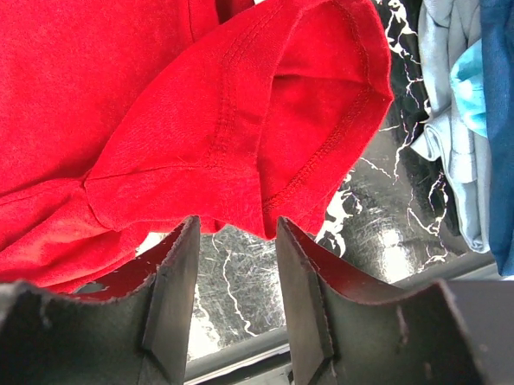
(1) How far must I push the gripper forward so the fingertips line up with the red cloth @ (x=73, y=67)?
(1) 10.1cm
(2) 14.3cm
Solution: 1
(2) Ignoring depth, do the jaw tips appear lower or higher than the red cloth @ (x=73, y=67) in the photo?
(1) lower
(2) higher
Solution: 1
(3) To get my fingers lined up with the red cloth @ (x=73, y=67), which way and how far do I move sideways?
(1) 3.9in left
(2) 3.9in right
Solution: 1
